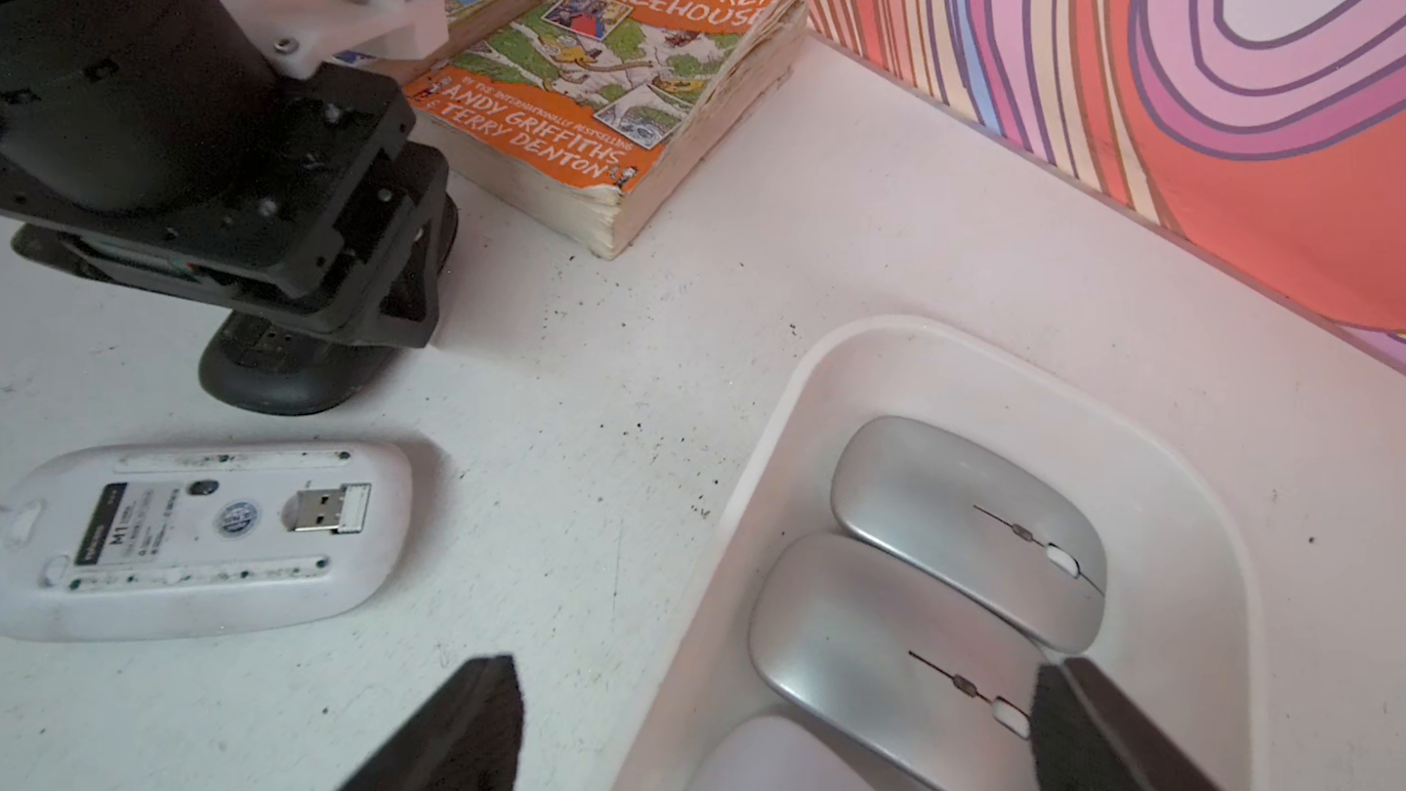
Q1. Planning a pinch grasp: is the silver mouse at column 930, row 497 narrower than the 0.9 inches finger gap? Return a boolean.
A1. False

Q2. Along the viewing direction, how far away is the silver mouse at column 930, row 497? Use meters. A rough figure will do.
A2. Looks like 0.26 meters.

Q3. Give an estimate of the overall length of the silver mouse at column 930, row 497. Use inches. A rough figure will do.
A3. It comes to about 5 inches.

